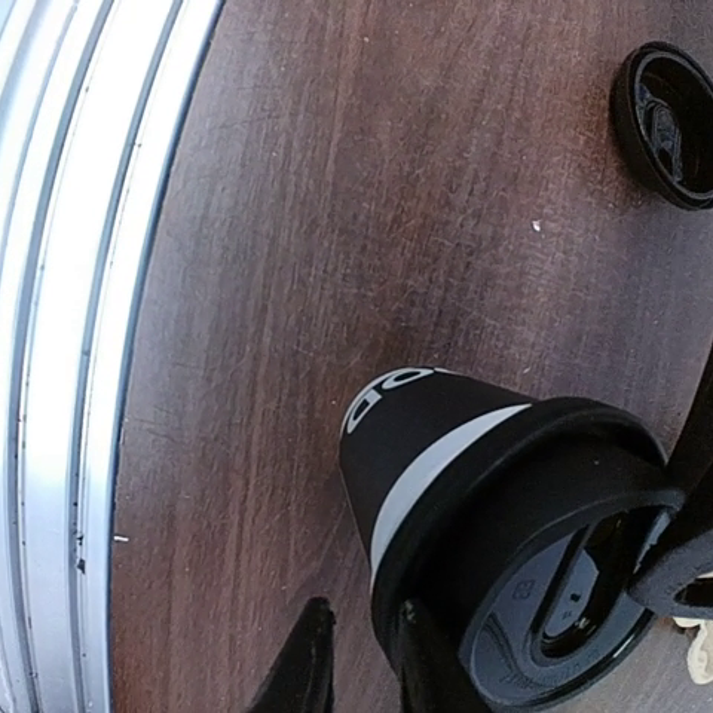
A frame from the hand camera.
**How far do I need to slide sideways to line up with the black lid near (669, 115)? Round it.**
0.16 m right

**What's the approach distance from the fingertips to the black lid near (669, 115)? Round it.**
0.18 m

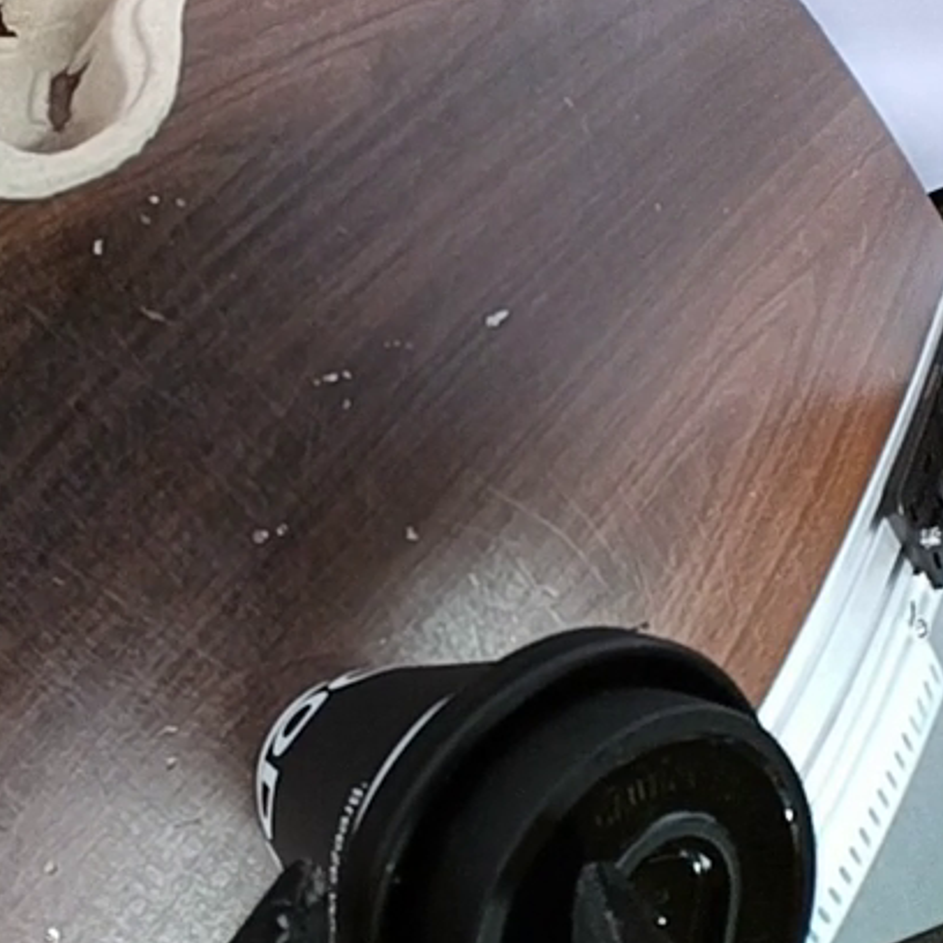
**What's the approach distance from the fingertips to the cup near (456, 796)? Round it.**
0.01 m

